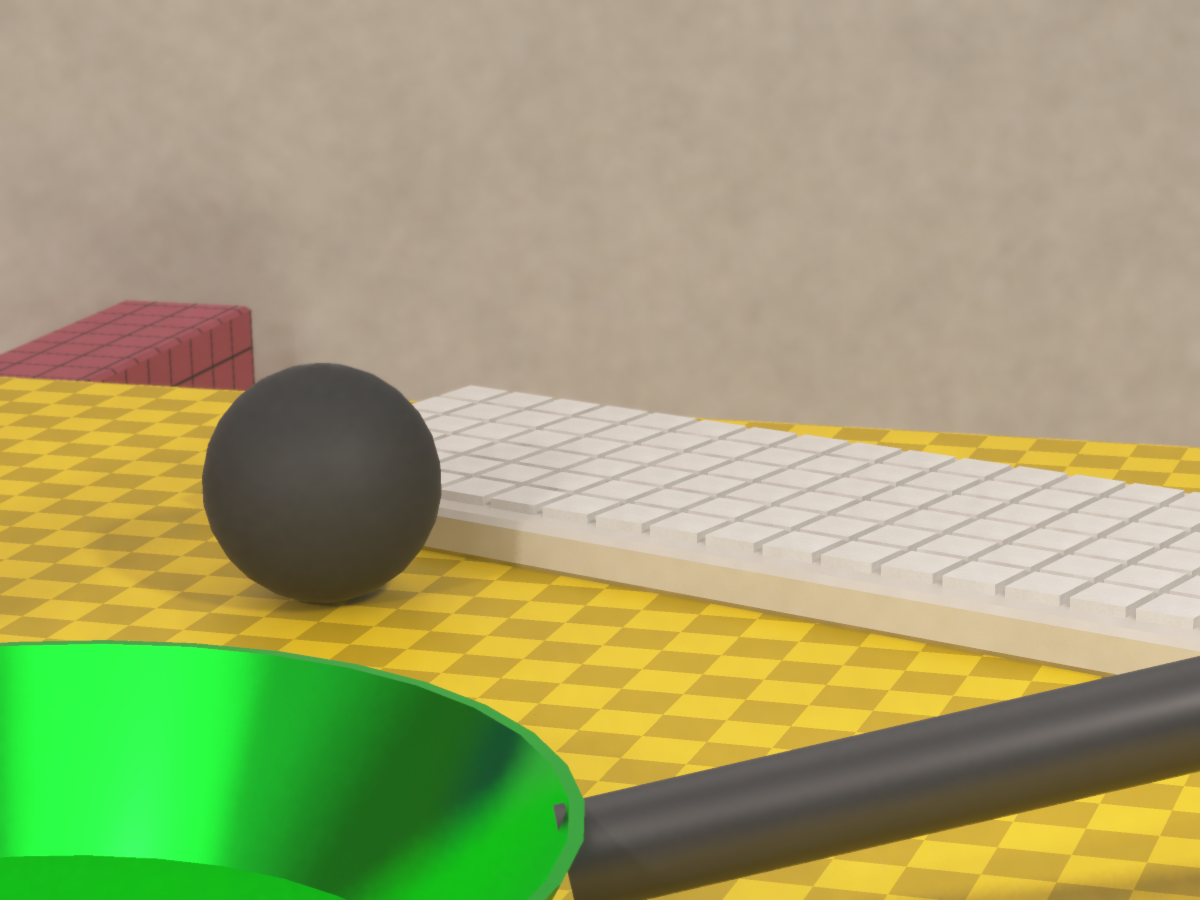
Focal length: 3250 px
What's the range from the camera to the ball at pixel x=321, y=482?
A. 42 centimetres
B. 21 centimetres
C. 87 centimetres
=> C. 87 centimetres
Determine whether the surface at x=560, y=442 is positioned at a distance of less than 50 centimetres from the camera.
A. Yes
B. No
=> B. No
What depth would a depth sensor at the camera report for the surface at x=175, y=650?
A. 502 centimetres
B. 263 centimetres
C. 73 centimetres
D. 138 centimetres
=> C. 73 centimetres
